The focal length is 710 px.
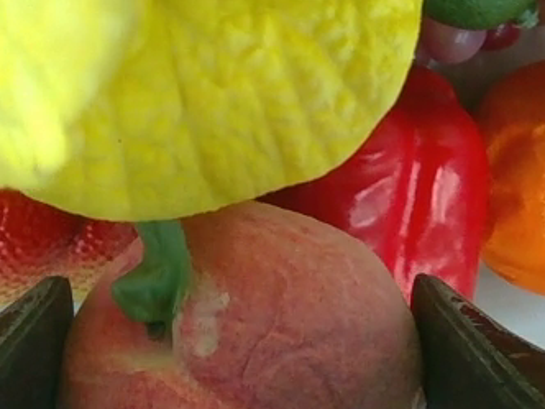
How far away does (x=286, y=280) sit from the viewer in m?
0.114

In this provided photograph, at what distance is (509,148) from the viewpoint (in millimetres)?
194

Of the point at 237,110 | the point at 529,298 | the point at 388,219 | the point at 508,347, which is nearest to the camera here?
the point at 508,347

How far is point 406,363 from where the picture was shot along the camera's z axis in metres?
0.120

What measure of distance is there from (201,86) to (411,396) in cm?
6.3

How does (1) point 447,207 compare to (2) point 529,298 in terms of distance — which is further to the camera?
(2) point 529,298

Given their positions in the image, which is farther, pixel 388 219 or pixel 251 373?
pixel 388 219

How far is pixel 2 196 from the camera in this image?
163 millimetres

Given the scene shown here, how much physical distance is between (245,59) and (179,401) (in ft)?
0.190

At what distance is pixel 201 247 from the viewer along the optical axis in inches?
4.61

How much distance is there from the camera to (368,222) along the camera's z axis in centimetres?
16.8

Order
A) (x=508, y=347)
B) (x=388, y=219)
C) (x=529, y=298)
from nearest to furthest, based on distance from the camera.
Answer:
(x=508, y=347) < (x=388, y=219) < (x=529, y=298)

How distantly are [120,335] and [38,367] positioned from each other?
14mm

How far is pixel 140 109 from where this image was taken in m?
0.117

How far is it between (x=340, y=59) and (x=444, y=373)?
0.056 metres

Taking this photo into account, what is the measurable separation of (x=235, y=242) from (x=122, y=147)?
0.080ft

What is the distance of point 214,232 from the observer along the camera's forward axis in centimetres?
12.0

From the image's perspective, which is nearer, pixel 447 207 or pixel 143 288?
pixel 143 288

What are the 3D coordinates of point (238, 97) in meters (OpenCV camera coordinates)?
(-0.006, -0.018, 0.123)

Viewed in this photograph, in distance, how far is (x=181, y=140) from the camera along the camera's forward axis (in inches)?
4.75

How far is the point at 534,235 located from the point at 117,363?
5.00 inches

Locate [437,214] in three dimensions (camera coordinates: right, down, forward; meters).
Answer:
(0.039, 0.002, 0.171)

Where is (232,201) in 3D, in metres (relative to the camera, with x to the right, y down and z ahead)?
(-0.007, -0.001, 0.125)
